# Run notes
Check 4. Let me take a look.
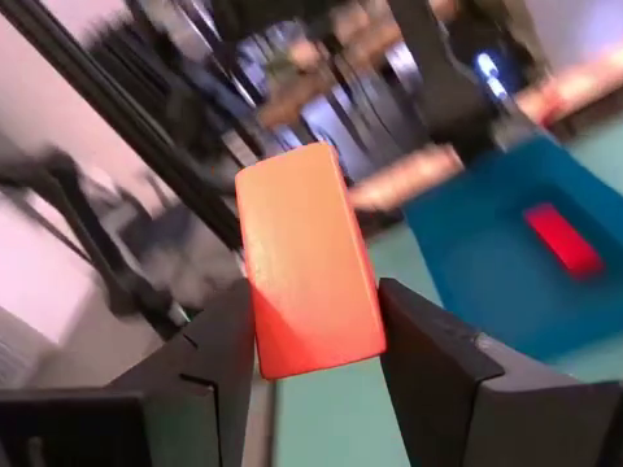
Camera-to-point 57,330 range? About 336.8 centimetres.
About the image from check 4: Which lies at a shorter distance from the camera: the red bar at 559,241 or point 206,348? Point 206,348 is closer.
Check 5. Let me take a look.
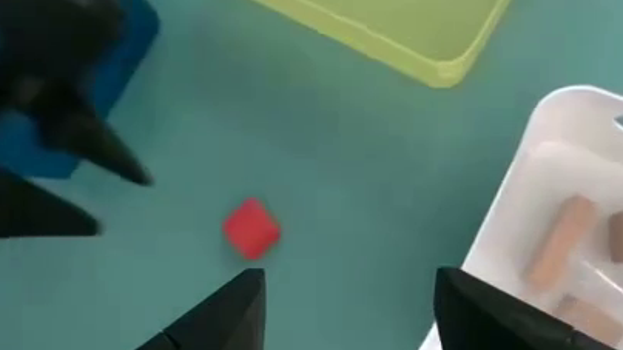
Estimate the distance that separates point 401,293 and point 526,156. Approximately 12.5 centimetres.
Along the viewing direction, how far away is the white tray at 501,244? I'd estimate 33.1 centimetres.
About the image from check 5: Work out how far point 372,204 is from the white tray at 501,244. I get 9.2 centimetres.
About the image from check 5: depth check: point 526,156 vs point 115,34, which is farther Point 526,156 is more distant.
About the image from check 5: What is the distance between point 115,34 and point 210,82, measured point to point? Best guess: 23.0 centimetres.
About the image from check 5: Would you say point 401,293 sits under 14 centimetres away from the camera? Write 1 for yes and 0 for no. 0
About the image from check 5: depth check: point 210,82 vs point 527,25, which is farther Point 210,82 is further.
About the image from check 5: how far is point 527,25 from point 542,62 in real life approx 2.9 centimetres
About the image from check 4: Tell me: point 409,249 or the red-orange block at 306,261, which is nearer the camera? I'd say the red-orange block at 306,261.
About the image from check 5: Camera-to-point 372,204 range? Maybe 36.3 centimetres.
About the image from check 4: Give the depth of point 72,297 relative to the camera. 354.3 centimetres or so.
